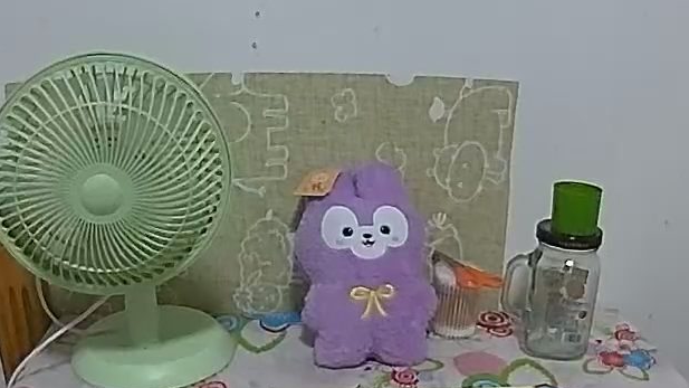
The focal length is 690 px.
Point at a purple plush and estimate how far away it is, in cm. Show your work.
Location: (360, 242)
Endpoints: (356, 166), (374, 357)
Size in the image = sqrt((374 - 356)^2 + (357 - 166)^2) = 192 px
Physical size ≈ 21.2 cm
Depth = focal length * physical size / size in the image = 690 * 21.2 / 192 = 76.2 cm
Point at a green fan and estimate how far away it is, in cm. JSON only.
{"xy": [105, 157], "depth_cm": 52.8}
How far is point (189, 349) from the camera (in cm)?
69.4
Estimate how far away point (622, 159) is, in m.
0.794
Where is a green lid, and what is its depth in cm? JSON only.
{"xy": [576, 201], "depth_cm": 66.6}
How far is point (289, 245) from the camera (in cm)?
81.0
